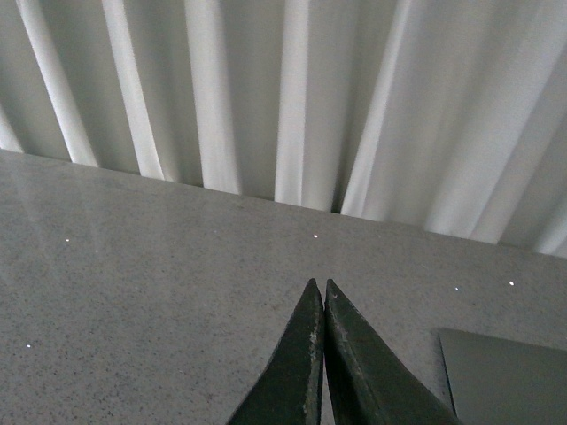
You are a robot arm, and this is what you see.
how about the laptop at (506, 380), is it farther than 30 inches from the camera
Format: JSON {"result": false}
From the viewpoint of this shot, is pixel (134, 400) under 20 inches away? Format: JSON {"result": true}
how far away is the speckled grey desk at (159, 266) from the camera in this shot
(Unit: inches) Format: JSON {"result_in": 19.9}
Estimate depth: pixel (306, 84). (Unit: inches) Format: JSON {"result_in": 19.8}
